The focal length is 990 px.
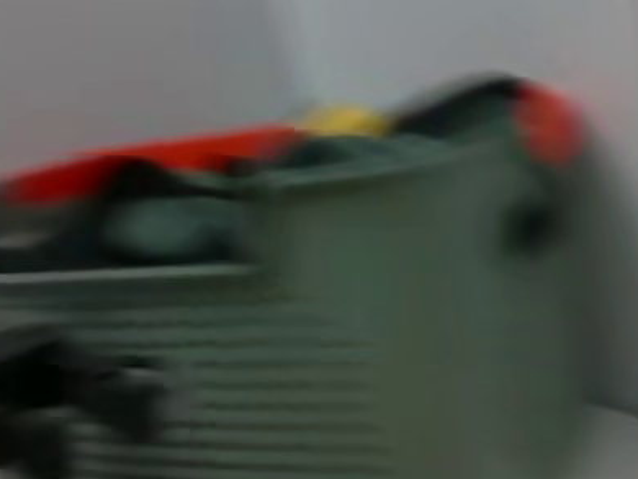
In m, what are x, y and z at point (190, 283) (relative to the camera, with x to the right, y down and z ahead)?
(-0.058, 0.020, 0.447)

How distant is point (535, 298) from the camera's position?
1.737 feet

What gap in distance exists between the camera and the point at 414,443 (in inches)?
17.21

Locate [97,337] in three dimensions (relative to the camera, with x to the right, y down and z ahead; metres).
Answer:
(-0.107, 0.047, 0.481)

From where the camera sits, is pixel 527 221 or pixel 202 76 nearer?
pixel 527 221

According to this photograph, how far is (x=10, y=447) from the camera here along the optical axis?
375mm

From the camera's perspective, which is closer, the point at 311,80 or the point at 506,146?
the point at 506,146

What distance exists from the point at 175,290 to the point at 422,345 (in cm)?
11.5

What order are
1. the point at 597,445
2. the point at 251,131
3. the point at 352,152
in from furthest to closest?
the point at 251,131
the point at 597,445
the point at 352,152

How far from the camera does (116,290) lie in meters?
0.466

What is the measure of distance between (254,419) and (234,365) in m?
0.027

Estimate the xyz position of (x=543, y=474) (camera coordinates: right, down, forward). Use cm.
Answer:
(11.9, 12.5, 52.5)

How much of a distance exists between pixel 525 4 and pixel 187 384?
286 mm

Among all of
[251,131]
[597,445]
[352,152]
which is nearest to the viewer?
[352,152]

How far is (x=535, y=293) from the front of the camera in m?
0.529

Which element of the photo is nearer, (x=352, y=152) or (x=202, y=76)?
(x=352, y=152)

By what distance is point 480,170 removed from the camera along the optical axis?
0.451m

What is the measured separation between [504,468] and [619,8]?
0.785 ft

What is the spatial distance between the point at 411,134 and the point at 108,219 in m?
0.163

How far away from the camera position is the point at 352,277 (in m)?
0.417

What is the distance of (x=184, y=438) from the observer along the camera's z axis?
477 mm

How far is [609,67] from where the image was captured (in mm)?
525

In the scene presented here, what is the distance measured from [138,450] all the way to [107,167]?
28.3 cm
